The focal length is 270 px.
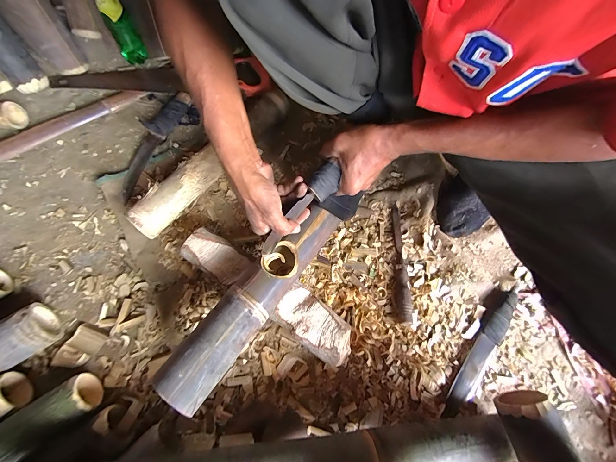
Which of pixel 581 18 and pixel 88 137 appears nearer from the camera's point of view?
pixel 581 18

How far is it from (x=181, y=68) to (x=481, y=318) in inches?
24.17

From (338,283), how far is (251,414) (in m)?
0.257

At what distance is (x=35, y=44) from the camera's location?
0.602 metres

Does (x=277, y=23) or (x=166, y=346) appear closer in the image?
(x=277, y=23)

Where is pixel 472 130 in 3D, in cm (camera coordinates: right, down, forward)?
(18.2, -11.1, 30.2)

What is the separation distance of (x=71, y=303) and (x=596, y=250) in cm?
77.5

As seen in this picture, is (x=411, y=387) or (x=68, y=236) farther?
(x=68, y=236)

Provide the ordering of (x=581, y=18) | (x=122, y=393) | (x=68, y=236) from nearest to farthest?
(x=581, y=18), (x=122, y=393), (x=68, y=236)

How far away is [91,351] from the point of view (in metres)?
0.464

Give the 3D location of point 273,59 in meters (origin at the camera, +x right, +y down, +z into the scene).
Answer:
(-0.032, -0.159, 0.253)

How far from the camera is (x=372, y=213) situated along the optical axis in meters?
0.573

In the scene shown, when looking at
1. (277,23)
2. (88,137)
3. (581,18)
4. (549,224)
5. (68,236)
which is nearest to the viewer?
(581,18)

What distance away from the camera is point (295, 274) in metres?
0.436

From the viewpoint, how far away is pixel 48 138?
23.50 inches

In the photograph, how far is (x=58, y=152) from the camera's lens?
23.59 inches

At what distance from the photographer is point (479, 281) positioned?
0.528 m

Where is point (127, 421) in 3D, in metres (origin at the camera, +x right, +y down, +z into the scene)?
(-0.274, 0.290, 0.415)

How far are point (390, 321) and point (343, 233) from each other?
0.186 m

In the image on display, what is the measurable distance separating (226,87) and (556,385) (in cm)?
70.1

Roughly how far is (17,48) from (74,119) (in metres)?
0.180

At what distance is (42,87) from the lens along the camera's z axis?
2.085ft

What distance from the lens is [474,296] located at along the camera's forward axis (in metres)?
0.519
